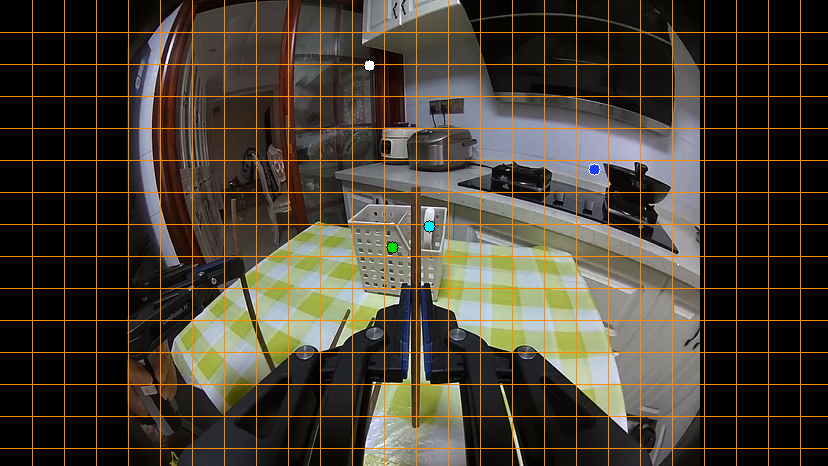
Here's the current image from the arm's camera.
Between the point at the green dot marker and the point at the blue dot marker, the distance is 1037 mm.
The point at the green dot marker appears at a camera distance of 348 mm.
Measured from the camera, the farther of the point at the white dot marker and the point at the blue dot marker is the point at the white dot marker.
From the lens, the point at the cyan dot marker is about 380 mm away.
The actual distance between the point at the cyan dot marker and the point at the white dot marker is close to 1530 mm.
